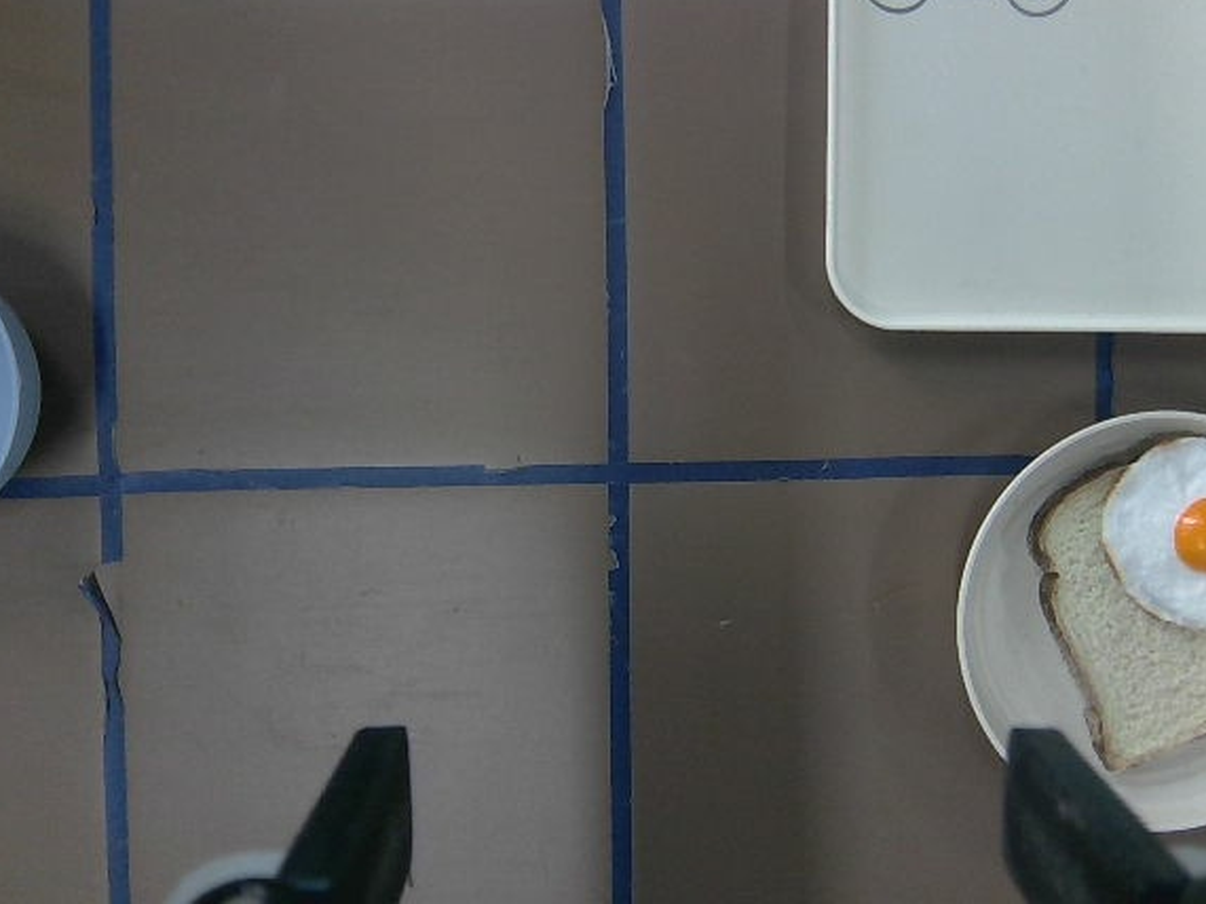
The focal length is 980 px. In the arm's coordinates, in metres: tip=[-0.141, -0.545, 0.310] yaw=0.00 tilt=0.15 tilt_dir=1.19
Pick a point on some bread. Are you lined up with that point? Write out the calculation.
Bread: at (1160, 683)
Where the gripper would land: (621, 536)
Gap right in the picture ≈ 0.255 m
Gap up in the picture ≈ -0.075 m
Picture right, in the arm's axes = (cos(yaw), sin(yaw)) = (cos(0.00), sin(0.00)) = (1.000, 0.000)
Picture up, in the arm's axes = (-sin(yaw), cos(yaw)) = (0.000, 1.000)
Move = gap right * picture right + gap up * picture up = 0.255 * (1.000, 0.000) + (-0.075) * (0.000, 1.000) = (0.255, -0.075) m
Goal = tip + move = (-0.141, -0.545) + (0.255, -0.075) = (0.114, -0.620) m
Distance to move = sqrt(0.255^2 + (-0.075)^2) = 0.266 m
Lined up (within 0.02 m)? 0.266 >= 0.02, so no
